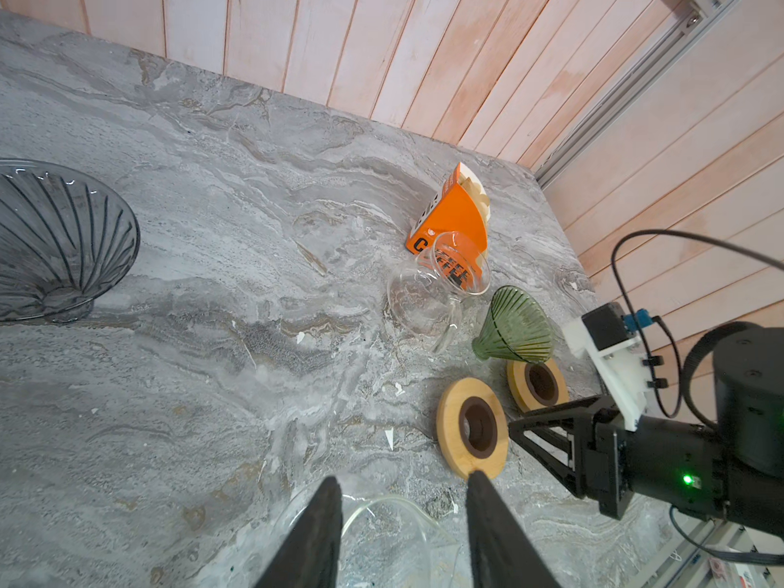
Determine how far the end effector tips are from the coffee filters seen at (477, 196). 36.5 cm.
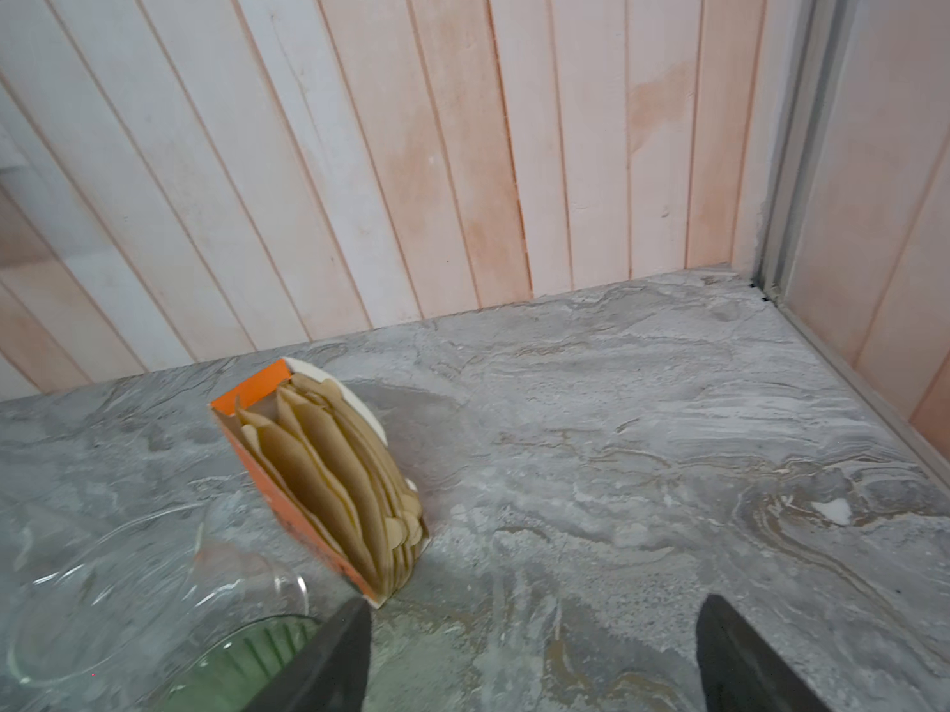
Determine how far the end effector tips are from the green dripper seen at (241, 663). 18.0 cm.
